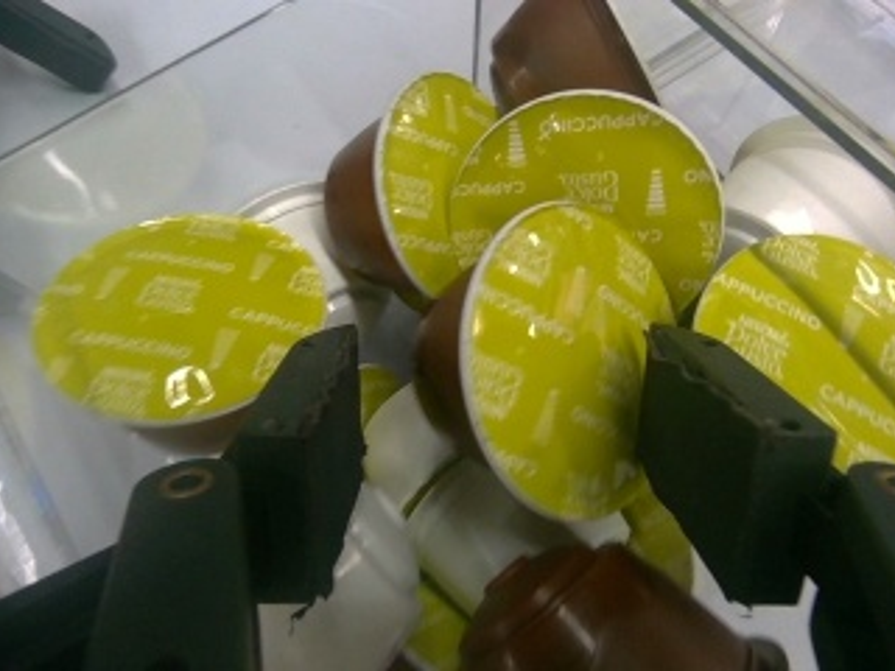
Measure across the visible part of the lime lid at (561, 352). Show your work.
Actual size: about 4.6 cm
Endpoints: (535, 508), (585, 210)
Apparent size = sqrt((585 - 535)^2 + (508 - 210)^2) = 302 px
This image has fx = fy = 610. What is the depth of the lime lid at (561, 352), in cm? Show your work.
Distance = focal length * actual size / apparent size = 610 * 4.6 / 302 = 9.3 cm
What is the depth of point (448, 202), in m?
0.128
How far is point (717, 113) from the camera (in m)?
0.229
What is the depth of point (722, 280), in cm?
10.9
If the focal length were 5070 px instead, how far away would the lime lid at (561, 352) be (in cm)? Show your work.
Distance = focal length * actual size / apparent size = 5070 * 4.6 / 302 = 77.2 cm
